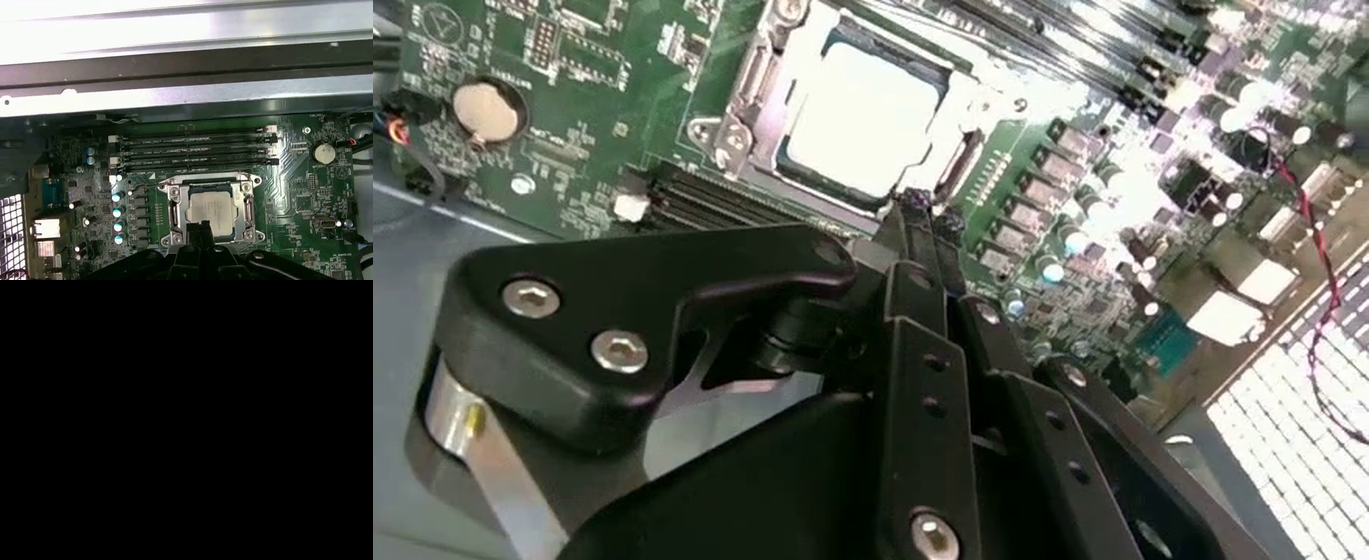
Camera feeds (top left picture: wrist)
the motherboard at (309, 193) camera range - 22.7 cm
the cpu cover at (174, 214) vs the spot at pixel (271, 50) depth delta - 14.6 cm
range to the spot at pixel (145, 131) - 22.9 cm
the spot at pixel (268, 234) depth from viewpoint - 22.7 cm
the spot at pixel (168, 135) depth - 22.9 cm
